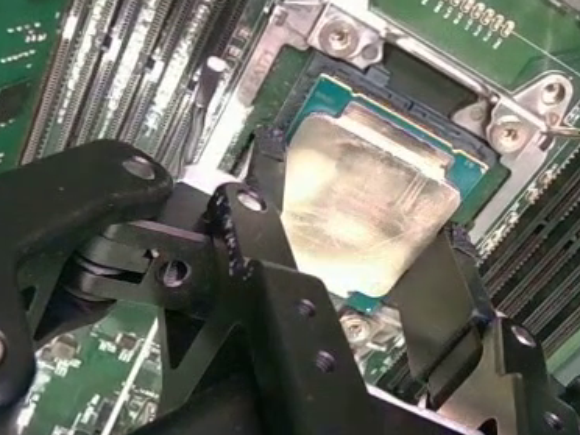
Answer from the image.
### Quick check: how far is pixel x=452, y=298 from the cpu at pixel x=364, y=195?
3.1 centimeters

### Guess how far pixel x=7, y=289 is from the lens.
7.0 centimeters

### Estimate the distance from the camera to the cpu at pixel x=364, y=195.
14.4 centimeters

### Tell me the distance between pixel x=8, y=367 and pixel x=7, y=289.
1.1 centimeters

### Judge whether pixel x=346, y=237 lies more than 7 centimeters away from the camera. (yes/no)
yes

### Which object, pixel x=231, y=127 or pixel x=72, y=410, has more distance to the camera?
pixel x=72, y=410

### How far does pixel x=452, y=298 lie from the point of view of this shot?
13.2 centimeters

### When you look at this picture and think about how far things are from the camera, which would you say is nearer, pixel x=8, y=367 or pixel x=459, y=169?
pixel x=8, y=367

